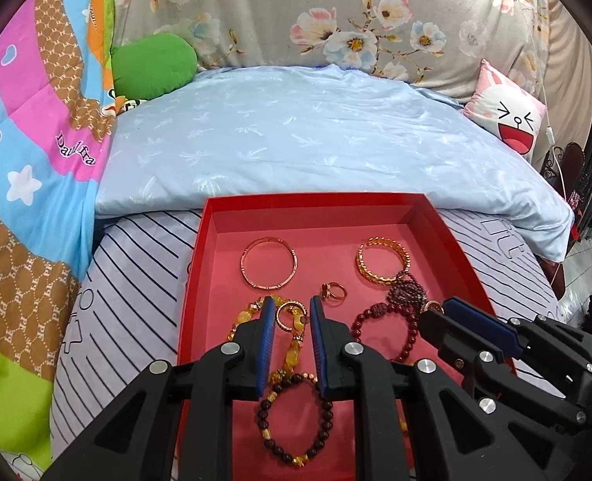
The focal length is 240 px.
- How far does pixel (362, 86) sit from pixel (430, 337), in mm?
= 842
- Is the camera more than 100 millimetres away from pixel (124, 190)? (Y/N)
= Y.
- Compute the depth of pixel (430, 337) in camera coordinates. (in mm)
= 106
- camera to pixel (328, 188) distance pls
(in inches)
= 10.3
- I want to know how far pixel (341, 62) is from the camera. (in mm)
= 769
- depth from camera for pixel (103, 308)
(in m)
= 0.177
